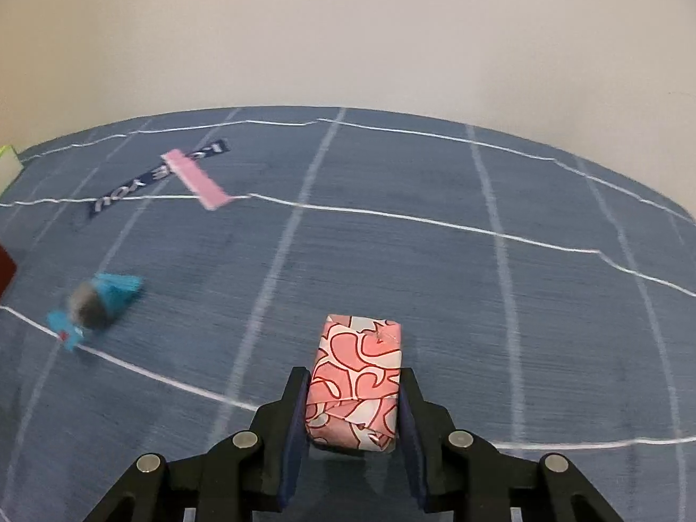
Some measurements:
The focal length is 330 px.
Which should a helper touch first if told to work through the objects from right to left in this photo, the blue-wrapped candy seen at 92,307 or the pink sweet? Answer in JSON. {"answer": "the pink sweet"}
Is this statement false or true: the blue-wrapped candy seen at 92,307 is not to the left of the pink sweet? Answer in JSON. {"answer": "false"}
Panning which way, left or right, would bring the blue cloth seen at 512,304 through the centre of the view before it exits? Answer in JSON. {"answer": "right"}
